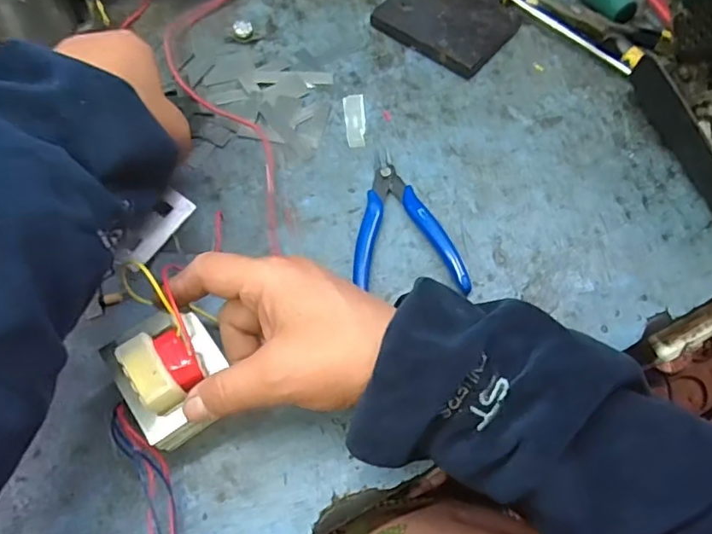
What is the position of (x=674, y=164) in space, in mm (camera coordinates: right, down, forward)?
(247, -80, 423)

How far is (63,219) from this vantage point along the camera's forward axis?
256 mm

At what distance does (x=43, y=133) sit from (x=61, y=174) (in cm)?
2.4

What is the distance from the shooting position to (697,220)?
1.318 feet

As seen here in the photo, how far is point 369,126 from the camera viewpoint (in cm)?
44.7

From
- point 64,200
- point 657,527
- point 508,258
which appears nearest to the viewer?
point 64,200

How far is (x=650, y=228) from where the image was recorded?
0.403 meters

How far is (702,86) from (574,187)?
0.402 ft

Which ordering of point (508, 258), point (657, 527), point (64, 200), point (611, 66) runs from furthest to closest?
point (611, 66) > point (508, 258) > point (657, 527) > point (64, 200)

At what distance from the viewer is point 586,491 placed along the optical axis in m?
0.272

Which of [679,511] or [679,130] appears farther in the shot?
[679,130]

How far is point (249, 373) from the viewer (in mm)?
289

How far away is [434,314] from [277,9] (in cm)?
35.4

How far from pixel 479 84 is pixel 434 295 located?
238mm

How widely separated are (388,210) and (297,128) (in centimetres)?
10.4

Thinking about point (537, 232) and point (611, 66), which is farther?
point (611, 66)

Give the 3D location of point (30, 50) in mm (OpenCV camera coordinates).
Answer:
(-152, -101, 269)

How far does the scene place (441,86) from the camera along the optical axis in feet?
1.530

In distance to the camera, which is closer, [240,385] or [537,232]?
[240,385]

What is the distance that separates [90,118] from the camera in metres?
0.273

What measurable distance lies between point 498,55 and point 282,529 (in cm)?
40.4

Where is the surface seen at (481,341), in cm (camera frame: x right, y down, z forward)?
(6.4, 3.8, 28.2)

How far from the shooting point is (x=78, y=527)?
13.22 inches
